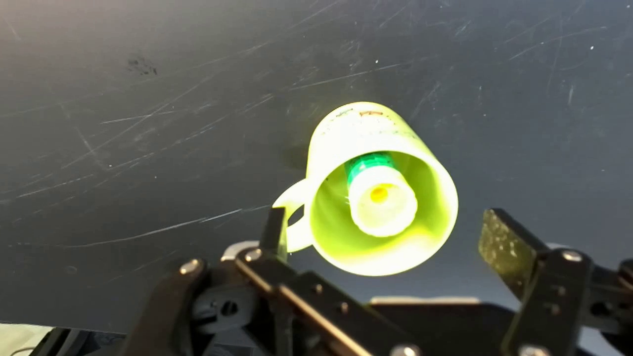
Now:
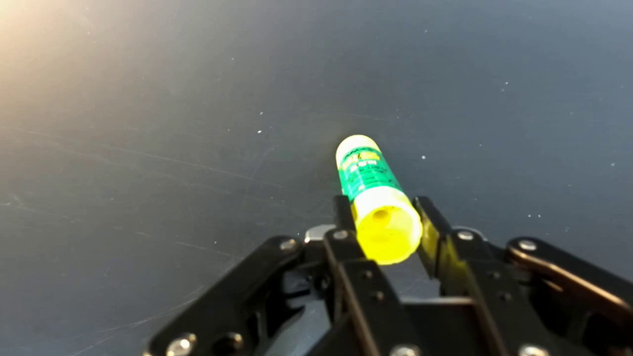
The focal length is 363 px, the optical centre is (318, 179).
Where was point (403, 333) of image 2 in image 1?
on the gripper
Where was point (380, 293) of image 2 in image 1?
on the gripper
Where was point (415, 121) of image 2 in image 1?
out of view
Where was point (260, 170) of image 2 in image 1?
out of view
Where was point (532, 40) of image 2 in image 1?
out of view
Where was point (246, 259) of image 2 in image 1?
on the gripper
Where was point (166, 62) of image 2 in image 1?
out of view
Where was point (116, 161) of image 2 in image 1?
out of view
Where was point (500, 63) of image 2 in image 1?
out of view
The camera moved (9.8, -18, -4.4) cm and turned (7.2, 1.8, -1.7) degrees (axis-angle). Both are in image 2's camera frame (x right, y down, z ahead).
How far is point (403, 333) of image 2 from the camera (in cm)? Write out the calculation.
Match in image 1: it moves with the camera, so can't triangulate
Estimated depth: about 7.4 cm
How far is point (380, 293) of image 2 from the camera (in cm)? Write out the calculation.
Match in image 1: it moves with the camera, so can't triangulate
Estimated depth: about 9.0 cm
